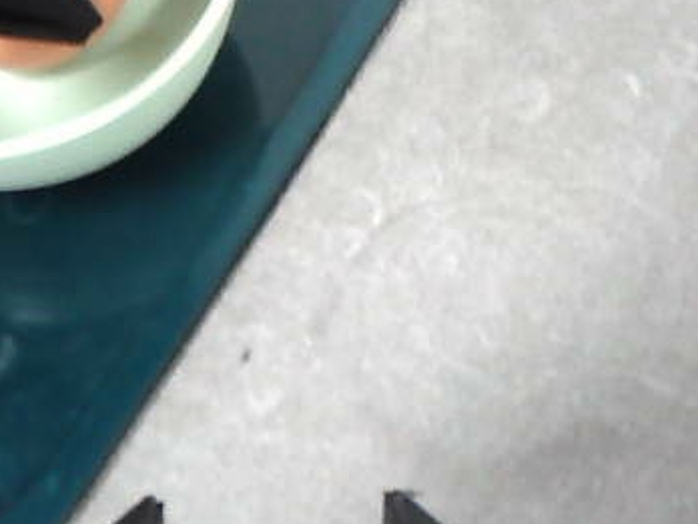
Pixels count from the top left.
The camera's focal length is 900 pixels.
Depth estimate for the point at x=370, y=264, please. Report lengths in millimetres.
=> 263 millimetres.
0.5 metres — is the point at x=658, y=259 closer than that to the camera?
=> Yes.
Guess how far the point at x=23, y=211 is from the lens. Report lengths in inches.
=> 10.2 inches.
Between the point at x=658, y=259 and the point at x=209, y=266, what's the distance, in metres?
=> 0.128 metres.
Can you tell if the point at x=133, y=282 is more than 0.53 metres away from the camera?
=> No.
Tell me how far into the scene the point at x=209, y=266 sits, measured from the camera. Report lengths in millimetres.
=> 254 millimetres.
